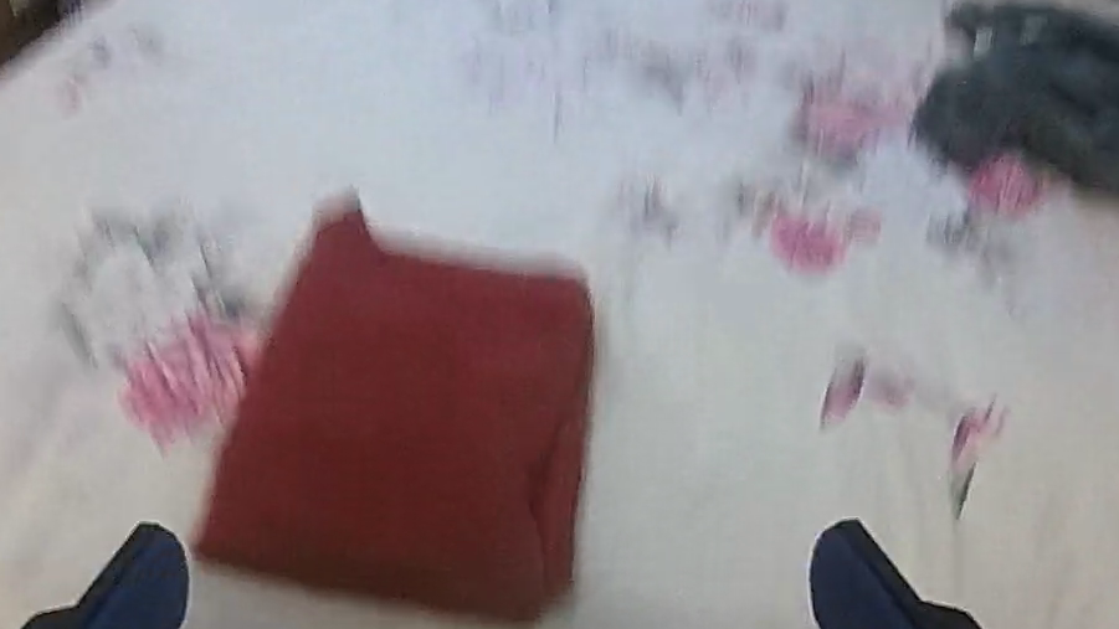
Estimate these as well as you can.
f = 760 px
Which one is closer to the lens, the floral sheet or the red garment at column 404, row 452, in this image?
[a] the floral sheet [b] the red garment
[b]
Guess how far the grey fleece garment at column 1114, row 104 is from the lens.
[a] 77 centimeters [b] 118 centimeters
[a]
Not the length, the width: how wide is the red garment at column 404, row 452?
[a] 25 centimeters [b] 18 centimeters
[a]
